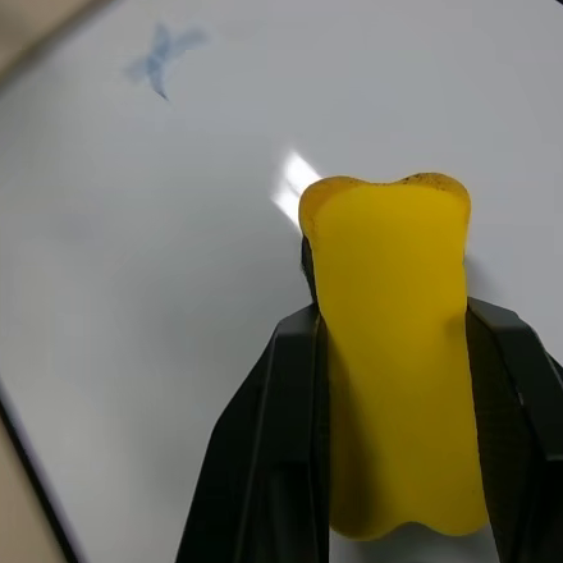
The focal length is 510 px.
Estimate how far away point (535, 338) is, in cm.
8.1
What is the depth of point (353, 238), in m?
0.10
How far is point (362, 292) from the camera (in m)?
0.10
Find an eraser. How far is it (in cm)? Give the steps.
Position in the image: (393, 353)
Edges: (383, 183), (402, 525)
Span in pixels = sqrt((402 - 383)**2 + (525 - 183)**2) = 343 px
Physical span ~ 6.3 cm
Depth = focal length * physical span / span in pixels = 510 * 6.3 / 343 = 9.4 cm
